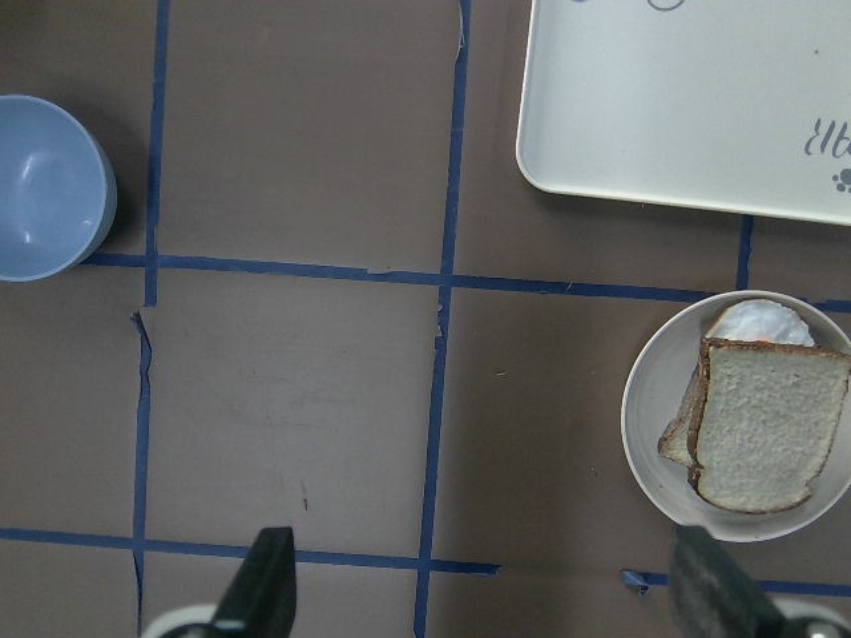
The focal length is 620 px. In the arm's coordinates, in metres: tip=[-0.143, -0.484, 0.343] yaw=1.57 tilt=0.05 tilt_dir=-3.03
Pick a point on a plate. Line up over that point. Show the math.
Plate: at (645, 399)
Where the gripper would land: (447, 369)
Offset right in the image: about 0.162 m
Offset up in the image: about -0.025 m
Image right, in the arm's axes = (cos(yaw), sin(yaw)) = (cos(1.57), sin(1.57)) = (0.001, 1.000)
Image up, in the arm's axes = (-sin(yaw), cos(yaw)) = (-1.000, 0.001)
Move = offset right * image right + offset up * image up = 0.162 * (0.001, 1.000) + (-0.025) * (-1.000, 0.001) = (0.025, 0.162) m
New position = tip + move = (-0.143, -0.484) + (0.025, 0.162) = (-0.118, -0.322) m
Length of the move = sqrt(0.025^2 + 0.162^2) = 0.164 m
Lined up before the move (within 0.02 m)? 0.164 >= 0.02, so no
